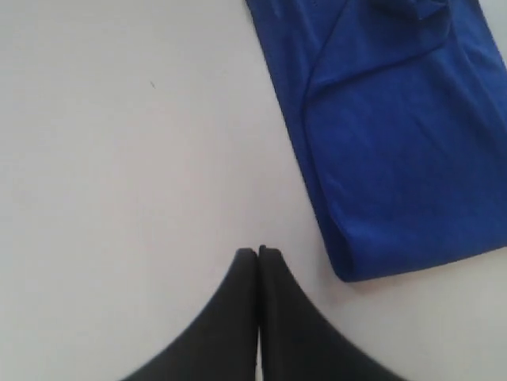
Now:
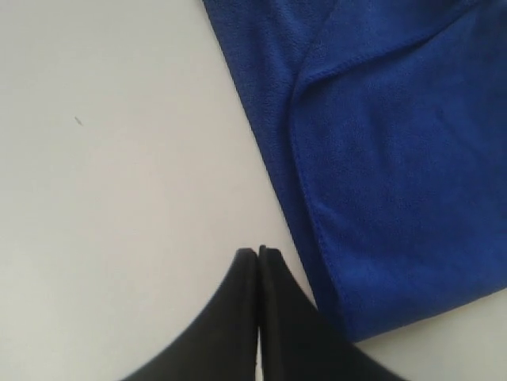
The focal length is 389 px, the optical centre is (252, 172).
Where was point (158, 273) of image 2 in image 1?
[205, 212]
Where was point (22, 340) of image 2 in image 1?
[93, 249]
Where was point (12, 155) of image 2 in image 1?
[99, 106]
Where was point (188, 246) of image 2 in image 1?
[230, 195]
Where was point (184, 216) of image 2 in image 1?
[227, 172]
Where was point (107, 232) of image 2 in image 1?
[168, 175]
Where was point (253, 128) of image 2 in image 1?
[283, 115]
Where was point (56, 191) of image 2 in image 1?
[131, 138]
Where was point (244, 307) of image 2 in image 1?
on the gripper
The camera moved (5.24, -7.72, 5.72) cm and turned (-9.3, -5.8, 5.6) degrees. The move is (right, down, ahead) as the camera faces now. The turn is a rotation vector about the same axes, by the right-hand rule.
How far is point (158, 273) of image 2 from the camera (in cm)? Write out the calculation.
Same point in image 1: (205, 212)
Lens distortion: small
Without the rotation = (205, 212) rotated by (9.3, 5.8, -5.6) degrees = (246, 151)
Shift in y = 151 - 273 = -122 px
Pixels from centre = 151 - 172 = -21 px
Depth = (focal length * move down - pixels from centre * move ahead) / shift = (389 * (-7.72) - (-21) * 5.72) / (-122) = (-3003.08 - (-120.12)) / (-122) = -2882.96 / (-122) = 23.6 cm
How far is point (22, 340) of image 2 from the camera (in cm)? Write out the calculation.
Same point in image 1: (93, 249)
Lens distortion: small
Without the rotation = (93, 249) rotated by (9.3, 5.8, -5.6) degrees = (145, 196)
Shift in y = 196 - 340 = -144 px
Pixels from centre = 196 - 172 = 24 px
Depth = (focal length * move down - pixels from centre * move ahead) / shift = (389 * (-7.72) - 24 * 5.72) / (-144) = (-3003.08 - 137.28) / (-144) = -3140.36 / (-144) = 21.8 cm
